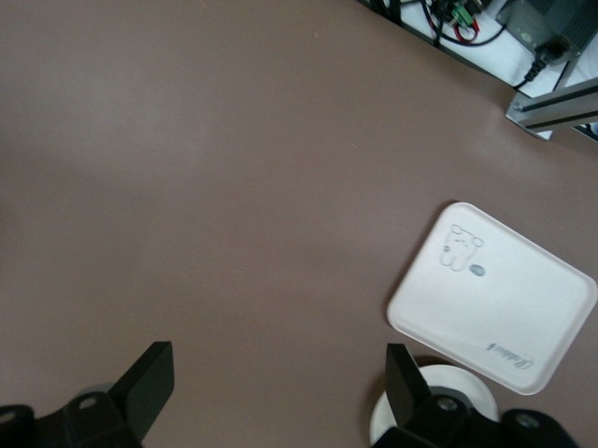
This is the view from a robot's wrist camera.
how far away is the spot at pixel (150,63) from the camera in this shot
Round it.
0.48 meters.

Along the viewing direction, how far away is the spot at pixel (11,246)? Round it.
0.48 meters.

Tell me how far into the scene the spot at pixel (442,51) sits, measured from the camera. Round it.
0.52 meters.

Camera-to-spot at pixel (382,147) range? Round it.
0.53 meters.

